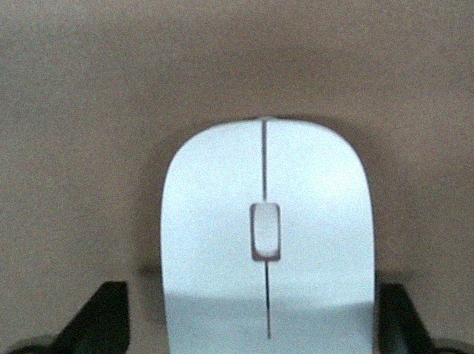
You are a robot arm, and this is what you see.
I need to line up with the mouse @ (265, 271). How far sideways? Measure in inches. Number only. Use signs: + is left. -0.2
